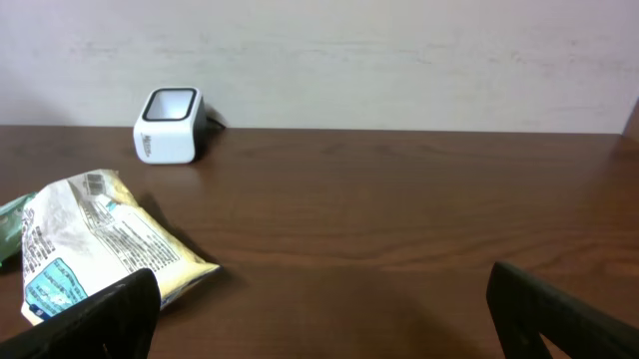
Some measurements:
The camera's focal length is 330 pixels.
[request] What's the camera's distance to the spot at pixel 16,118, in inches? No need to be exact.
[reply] Estimated at 25 inches.
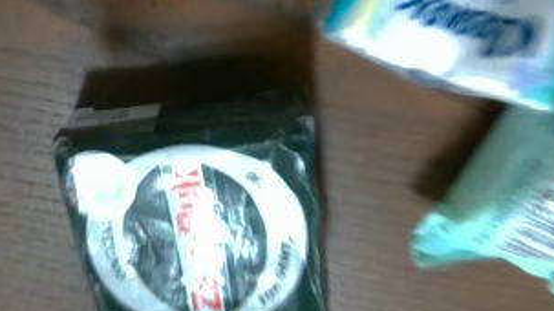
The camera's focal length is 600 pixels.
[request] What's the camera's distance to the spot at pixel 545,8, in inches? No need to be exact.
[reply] Estimated at 5 inches.
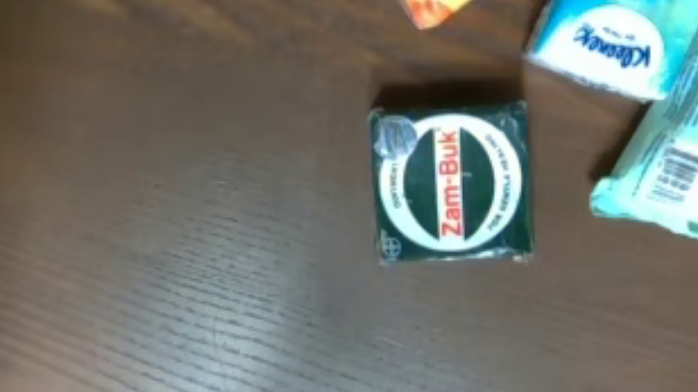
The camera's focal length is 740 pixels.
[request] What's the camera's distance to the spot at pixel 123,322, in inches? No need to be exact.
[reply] Estimated at 14 inches.
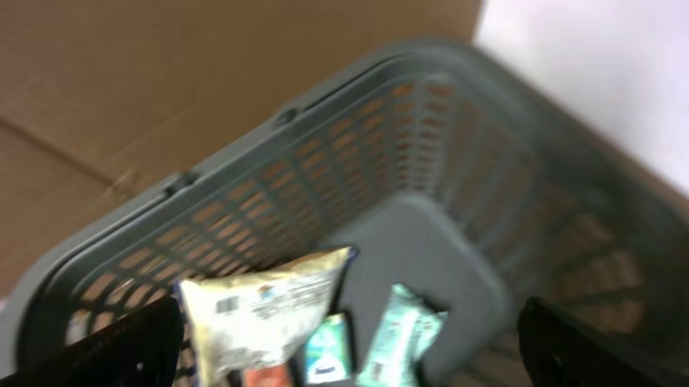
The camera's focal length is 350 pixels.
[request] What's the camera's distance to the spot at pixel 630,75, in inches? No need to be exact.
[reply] Estimated at 18 inches.
